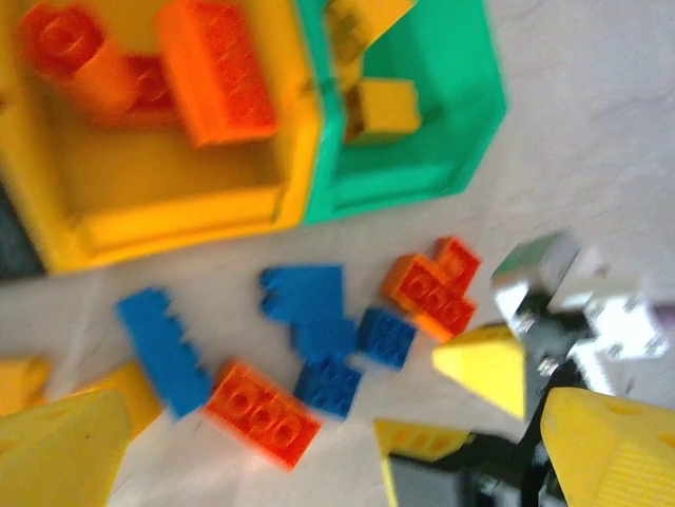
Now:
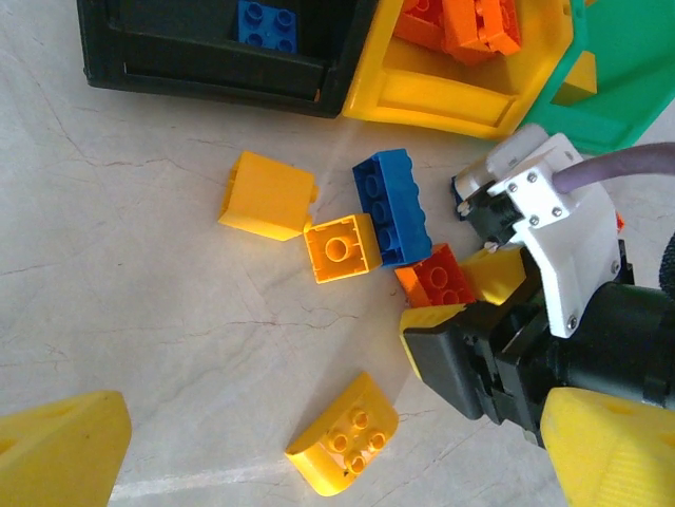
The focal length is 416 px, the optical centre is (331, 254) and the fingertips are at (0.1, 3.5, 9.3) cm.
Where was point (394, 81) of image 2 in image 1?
[100, 227]
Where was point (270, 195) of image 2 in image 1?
out of view
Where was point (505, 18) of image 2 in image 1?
[241, 102]
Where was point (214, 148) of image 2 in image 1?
out of view
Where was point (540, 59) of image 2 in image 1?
[294, 146]
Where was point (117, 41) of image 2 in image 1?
out of view
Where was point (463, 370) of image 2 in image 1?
out of view
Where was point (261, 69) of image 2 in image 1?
out of view
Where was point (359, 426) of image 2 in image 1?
out of view
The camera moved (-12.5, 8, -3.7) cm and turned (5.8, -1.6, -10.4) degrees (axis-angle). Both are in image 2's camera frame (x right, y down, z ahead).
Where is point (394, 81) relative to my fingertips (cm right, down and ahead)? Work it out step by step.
Match in image 1: (100, 227)
Lens distortion: small
Corrected for the turn = (100, 227) rotated by (-5.8, 1.6, 10.4) degrees = (121, 230)
Parallax in x = 121 − 394 = -273 px
Pixels from centre = 121 − 331 = -210 px
Depth = (focal length × move right − pixels from centre × move ahead) / parallax = (416 × (-12.5) − (-210) × (-3.7)) / (-273) = (-5200 − 777) / (-273) = -5977 / (-273) = 21.9 cm
Right of the camera = (x − centre x) × depth / focal length = (394 − 331) × 21.9 / 416 = 3.3 cm
Down from the camera = (y − centre y) × depth / focal length = (81 − 254) × 21.9 / 416 = -9.1 cm
Offset = (right, down, depth) − fingertips = (3.3, -9.1, 21.9) − (0.1, 3.5, 9.3) = (3.2, -12.6, 12.6) cm
Would closing now pinch that exact spot? no
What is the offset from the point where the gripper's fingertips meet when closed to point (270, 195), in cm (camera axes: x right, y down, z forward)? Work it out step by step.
Match in image 1: out of view, so can't triangulate
Depth by eye ≈ 20.0 cm
Right of the camera = (x − centre x) × depth / focal length = (270 − 331) × 20.0 / 416 = -2.9 cm
Down from the camera = (y − centre y) × depth / focal length = (195 − 254) × 20.0 / 416 = -2.8 cm
Offset = (right, down, depth) − fingertips = (-2.9, -2.8, 20.0) − (0.1, 3.5, 9.3) = (-3.0, -6.3, 10.7) cm
Would closing now pinch that exact spot? no
